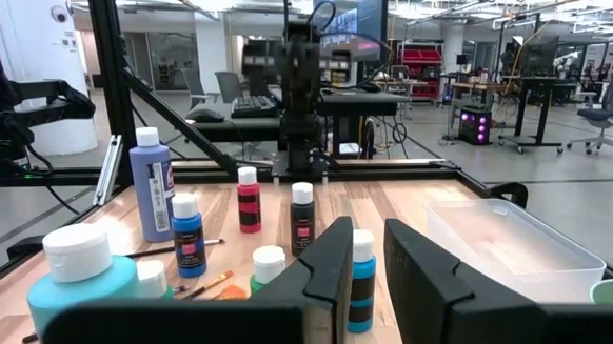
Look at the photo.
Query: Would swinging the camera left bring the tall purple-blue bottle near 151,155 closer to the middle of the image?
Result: Yes
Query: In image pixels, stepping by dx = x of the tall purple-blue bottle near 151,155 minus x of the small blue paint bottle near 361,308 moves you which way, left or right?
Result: Left
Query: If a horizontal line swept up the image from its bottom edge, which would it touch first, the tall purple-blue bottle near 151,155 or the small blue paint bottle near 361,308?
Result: The small blue paint bottle
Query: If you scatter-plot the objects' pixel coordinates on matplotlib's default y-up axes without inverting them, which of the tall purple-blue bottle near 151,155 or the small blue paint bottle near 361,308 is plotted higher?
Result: The small blue paint bottle
